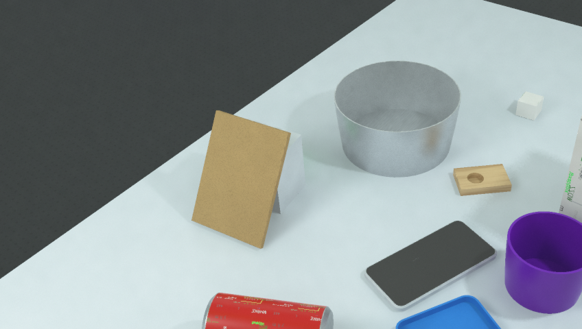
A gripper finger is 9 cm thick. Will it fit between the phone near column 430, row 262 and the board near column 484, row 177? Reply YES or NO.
NO

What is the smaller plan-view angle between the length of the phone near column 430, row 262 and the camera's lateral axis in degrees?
31°

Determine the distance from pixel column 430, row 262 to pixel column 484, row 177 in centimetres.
16 cm

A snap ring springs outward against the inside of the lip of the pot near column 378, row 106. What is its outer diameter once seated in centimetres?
16 cm

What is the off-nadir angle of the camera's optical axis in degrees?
50°

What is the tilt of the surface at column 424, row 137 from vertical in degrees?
5°

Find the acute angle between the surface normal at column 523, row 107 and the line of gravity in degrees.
90°

